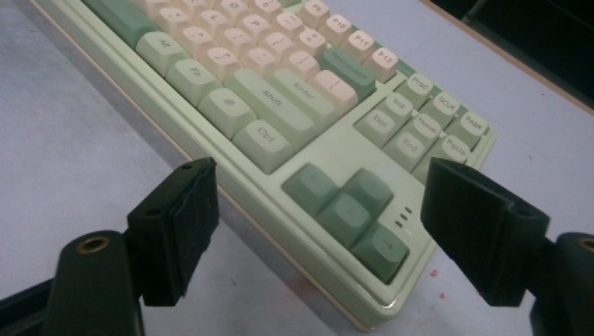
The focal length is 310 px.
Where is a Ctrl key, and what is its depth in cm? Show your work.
Location: (258, 140)
Edge pixels: (245, 127), (281, 162)
Size in the image = √((281 - 245)² + (162 - 127)²) = 50 px
True size ≈ 2.2 cm
Distance from the camera = focal length × true size / size in the image = 310 × 2.2 / 50 = 13.6 cm
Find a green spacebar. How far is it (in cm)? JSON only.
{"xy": [121, 23], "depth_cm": 14.9}
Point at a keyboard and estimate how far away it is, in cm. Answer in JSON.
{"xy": [278, 94], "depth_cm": 14.8}
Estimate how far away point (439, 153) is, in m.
0.159
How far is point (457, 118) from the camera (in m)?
0.178
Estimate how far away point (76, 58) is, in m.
0.161
